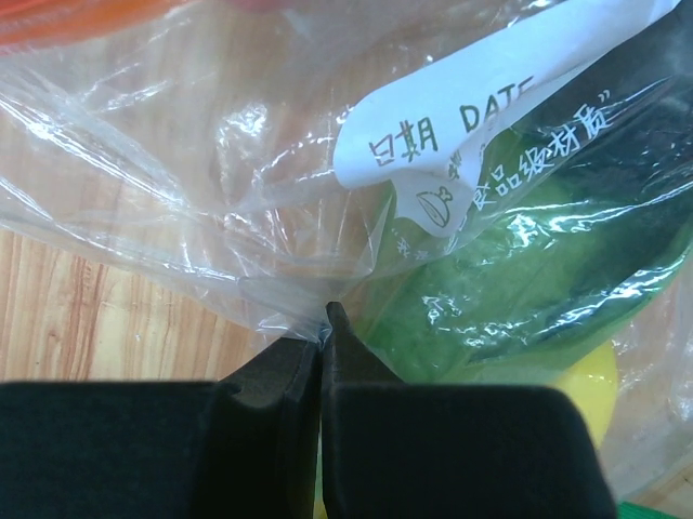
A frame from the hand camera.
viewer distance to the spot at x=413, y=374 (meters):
0.169
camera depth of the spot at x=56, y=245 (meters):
0.162
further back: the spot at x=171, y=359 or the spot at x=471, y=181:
spot at x=171, y=359
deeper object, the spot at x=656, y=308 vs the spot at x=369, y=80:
spot at x=656, y=308
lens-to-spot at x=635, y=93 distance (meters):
0.156
